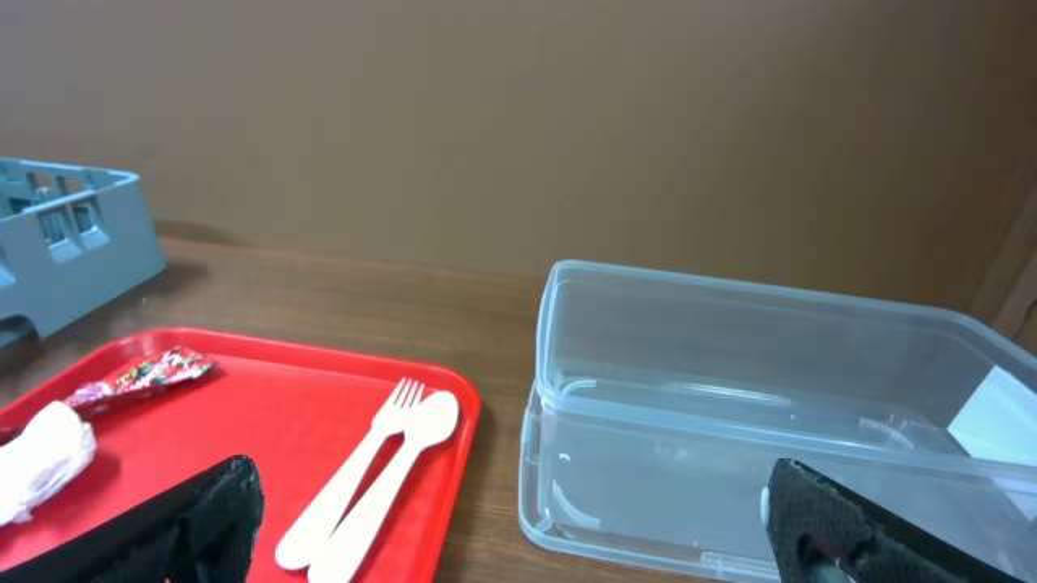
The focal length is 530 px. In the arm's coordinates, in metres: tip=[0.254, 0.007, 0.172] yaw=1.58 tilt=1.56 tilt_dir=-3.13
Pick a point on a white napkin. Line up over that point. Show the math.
White napkin: pixel (49, 454)
Where the gripper would land: below the image
Offset right in the image: about -0.240 m
Offset up in the image: about 0.145 m
Image right, in the arm's axes = (cos(yaw), sin(yaw)) = (cos(1.58), sin(1.58)) = (-0.009, 1.000)
Image up, in the arm's axes = (-sin(yaw), cos(yaw)) = (-1.000, -0.009)
Move = offset right * image right + offset up * image up = -0.240 * (-0.009, 1.000) + 0.145 * (-1.000, -0.009) = (-0.143, -0.241) m
Target = tip + move = (0.254, 0.007) + (-0.143, -0.241) = (0.111, -0.234) m
Length of the move = sqrt((-0.143)^2 + (-0.241)^2) = 0.280 m
Lined up to begin with (within 0.02 m)? 0.280 >= 0.02, so no
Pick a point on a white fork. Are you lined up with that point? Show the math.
White fork: pixel (300, 544)
Where the gripper would land: below the image
Offset right in the image: about -0.094 m
Offset up in the image: about 0.114 m
Image right, in the arm's axes = (cos(yaw), sin(yaw)) = (cos(1.58), sin(1.58)) = (-0.009, 1.000)
Image up, in the arm's axes = (-sin(yaw), cos(yaw)) = (-1.000, -0.009)
Move = offset right * image right + offset up * image up = -0.094 * (-0.009, 1.000) + 0.114 * (-1.000, -0.009) = (-0.113, -0.095) m
Target = tip + move = (0.254, 0.007) + (-0.113, -0.095) = (0.141, -0.088) m
Length of the move = sqrt((-0.113)^2 + (-0.095)^2) = 0.148 m
Lined up (within 0.02 m)? 0.148 >= 0.02, so no
